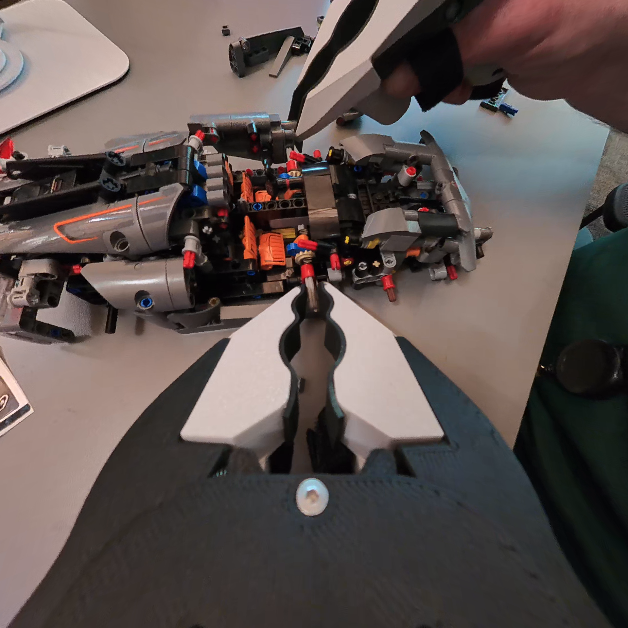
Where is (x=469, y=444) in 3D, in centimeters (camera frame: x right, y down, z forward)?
(3.6, 3.0, 6.2)

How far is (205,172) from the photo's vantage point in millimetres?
132

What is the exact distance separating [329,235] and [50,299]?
0.150m

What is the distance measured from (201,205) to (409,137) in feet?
0.633

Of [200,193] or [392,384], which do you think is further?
[200,193]

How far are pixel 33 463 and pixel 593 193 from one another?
180.8cm

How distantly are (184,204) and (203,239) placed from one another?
1.8cm

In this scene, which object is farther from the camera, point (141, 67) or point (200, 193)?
point (141, 67)

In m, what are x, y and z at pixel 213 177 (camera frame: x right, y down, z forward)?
(-0.051, -0.069, 0.133)

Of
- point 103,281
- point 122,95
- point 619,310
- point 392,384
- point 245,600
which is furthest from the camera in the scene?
point 122,95

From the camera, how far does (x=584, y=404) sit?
0.138m

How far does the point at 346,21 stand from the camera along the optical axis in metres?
0.150

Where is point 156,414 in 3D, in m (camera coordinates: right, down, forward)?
(-0.041, 0.026, 0.068)

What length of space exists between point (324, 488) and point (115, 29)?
1.423 ft

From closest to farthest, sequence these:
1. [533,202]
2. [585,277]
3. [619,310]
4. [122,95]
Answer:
1. [619,310]
2. [585,277]
3. [533,202]
4. [122,95]

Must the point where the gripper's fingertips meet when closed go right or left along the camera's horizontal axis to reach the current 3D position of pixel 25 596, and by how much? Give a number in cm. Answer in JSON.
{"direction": "left", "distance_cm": 13.0}

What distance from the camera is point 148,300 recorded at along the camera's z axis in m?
0.127

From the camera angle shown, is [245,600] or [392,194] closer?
[245,600]

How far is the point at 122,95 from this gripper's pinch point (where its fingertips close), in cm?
25.7

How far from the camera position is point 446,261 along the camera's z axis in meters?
0.172

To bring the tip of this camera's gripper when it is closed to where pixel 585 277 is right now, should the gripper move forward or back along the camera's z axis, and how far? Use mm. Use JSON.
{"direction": "forward", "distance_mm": 23}

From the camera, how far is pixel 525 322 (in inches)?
6.69

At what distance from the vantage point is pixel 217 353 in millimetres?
88

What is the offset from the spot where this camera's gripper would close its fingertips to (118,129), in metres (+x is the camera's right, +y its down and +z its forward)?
(-0.162, -0.137, 0.066)

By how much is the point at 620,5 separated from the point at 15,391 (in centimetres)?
36.1

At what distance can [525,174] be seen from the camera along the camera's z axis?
214 mm

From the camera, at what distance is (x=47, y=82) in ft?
0.754
